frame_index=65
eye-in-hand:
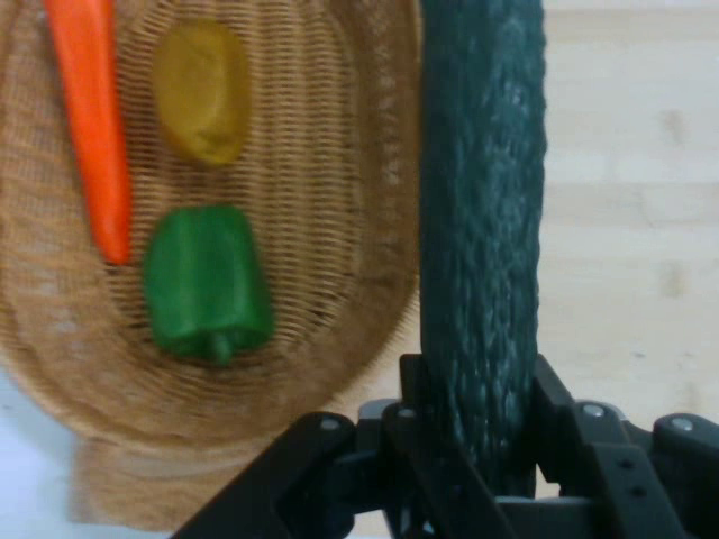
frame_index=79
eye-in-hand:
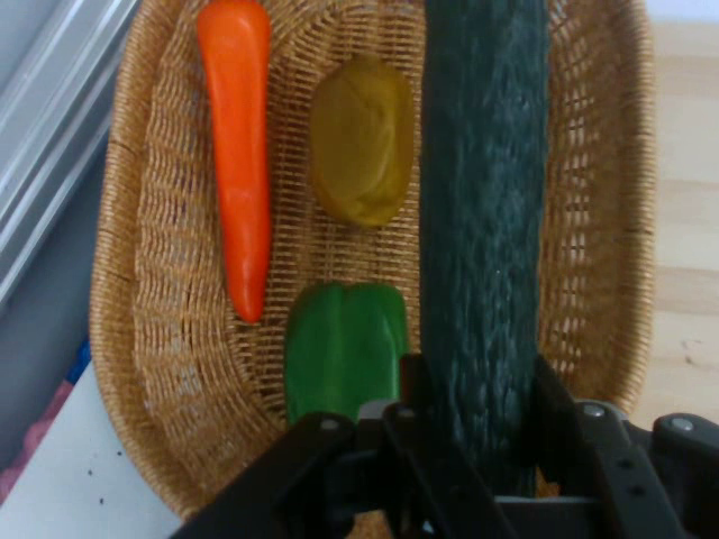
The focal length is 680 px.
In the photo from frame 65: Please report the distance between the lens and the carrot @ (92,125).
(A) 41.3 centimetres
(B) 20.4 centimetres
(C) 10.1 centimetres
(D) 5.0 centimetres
(A) 41.3 centimetres
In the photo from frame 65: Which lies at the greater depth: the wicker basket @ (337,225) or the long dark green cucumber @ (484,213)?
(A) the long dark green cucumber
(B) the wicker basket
(B) the wicker basket
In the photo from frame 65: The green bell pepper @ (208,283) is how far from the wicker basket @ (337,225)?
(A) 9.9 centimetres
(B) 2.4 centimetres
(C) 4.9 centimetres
(A) 9.9 centimetres
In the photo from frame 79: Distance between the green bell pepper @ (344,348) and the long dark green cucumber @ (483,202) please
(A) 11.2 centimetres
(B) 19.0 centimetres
(B) 19.0 centimetres
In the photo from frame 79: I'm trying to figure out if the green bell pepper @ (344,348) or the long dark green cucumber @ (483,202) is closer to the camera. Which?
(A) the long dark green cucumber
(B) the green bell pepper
(A) the long dark green cucumber
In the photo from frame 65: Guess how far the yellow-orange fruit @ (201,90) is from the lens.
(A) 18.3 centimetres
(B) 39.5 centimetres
(B) 39.5 centimetres
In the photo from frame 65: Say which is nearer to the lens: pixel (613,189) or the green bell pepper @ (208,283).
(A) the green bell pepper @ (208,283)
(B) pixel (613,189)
(A) the green bell pepper @ (208,283)
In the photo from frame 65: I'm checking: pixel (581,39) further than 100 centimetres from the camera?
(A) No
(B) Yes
(A) No
